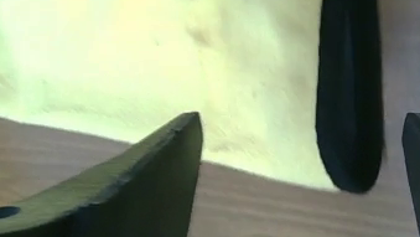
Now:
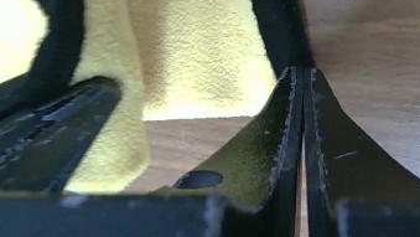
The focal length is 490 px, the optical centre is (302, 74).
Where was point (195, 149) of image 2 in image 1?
hidden
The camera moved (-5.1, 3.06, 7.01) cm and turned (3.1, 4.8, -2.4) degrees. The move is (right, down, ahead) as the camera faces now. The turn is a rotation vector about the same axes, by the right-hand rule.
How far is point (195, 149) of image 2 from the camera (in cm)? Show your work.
In image 1: hidden, so can't triangulate
Depth ≈ 18.9 cm
